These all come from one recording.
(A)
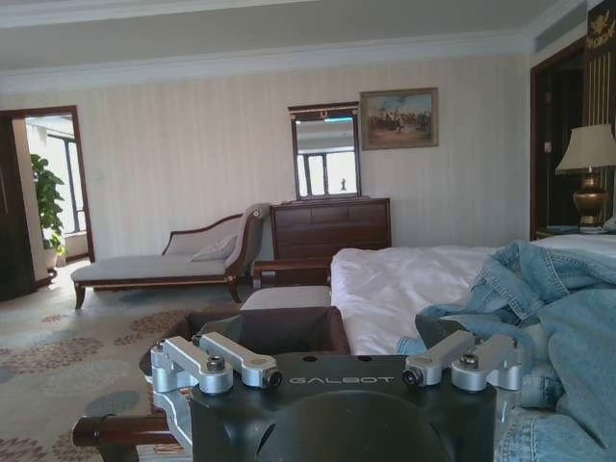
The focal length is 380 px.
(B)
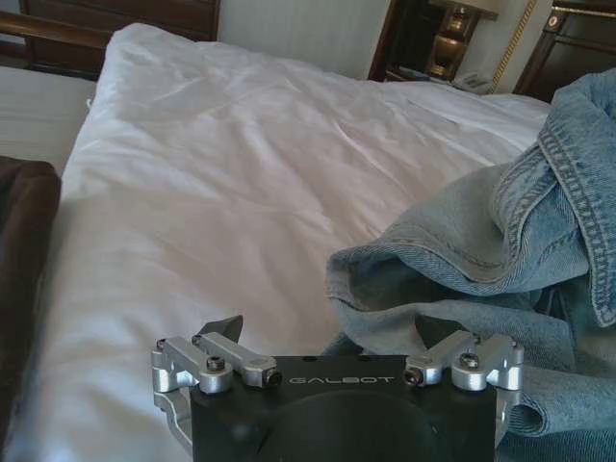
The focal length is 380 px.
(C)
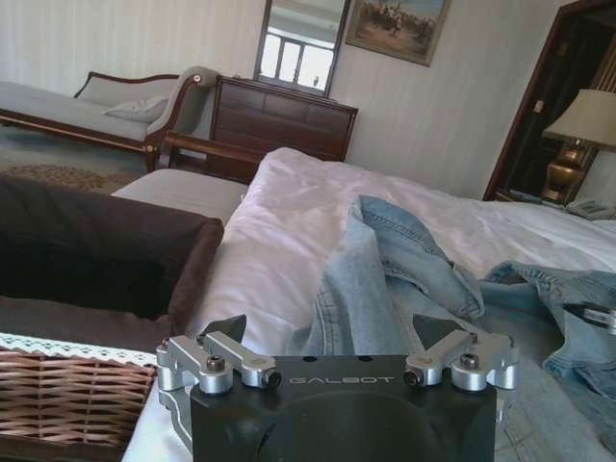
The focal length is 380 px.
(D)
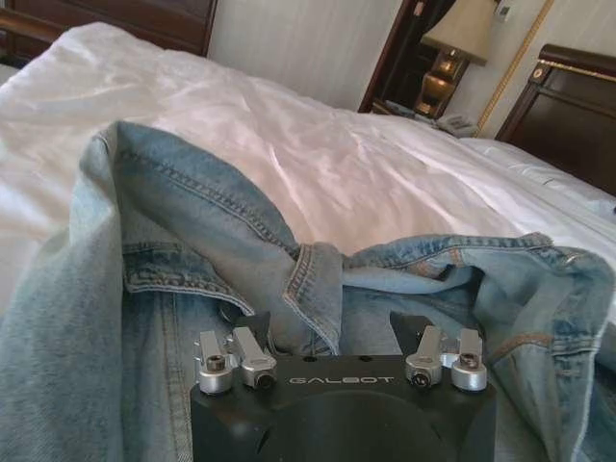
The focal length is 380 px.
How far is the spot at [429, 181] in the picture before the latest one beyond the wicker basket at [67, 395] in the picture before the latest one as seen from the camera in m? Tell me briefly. 3.51 meters more distance.
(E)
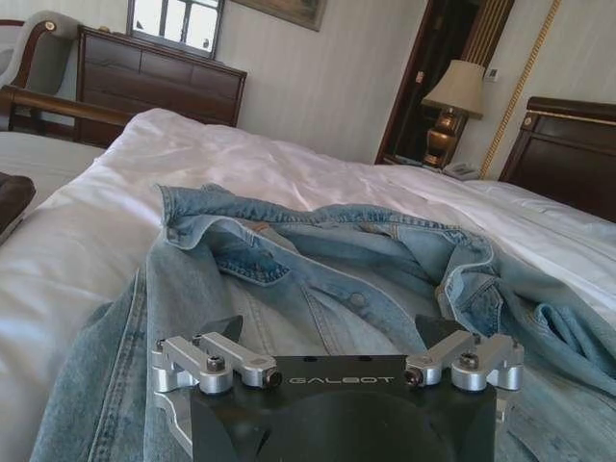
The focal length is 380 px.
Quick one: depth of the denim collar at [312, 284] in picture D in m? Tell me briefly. Around 0.30 meters.
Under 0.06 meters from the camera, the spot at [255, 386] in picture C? no
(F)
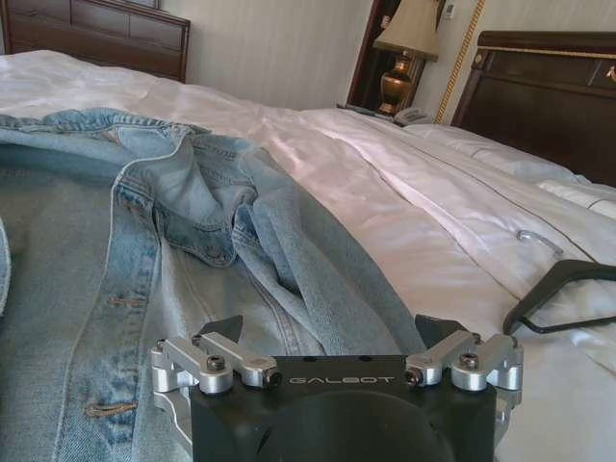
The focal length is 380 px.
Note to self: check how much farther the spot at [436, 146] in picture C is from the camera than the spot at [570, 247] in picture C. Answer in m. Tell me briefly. My estimate is 2.54 meters.
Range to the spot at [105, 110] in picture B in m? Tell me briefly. About 0.59 meters from the camera.
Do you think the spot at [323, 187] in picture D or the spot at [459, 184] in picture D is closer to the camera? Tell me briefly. The spot at [323, 187] in picture D.
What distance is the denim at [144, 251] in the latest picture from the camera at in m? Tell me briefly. Close to 0.38 meters.
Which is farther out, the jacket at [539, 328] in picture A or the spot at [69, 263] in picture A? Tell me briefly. The spot at [69, 263] in picture A.
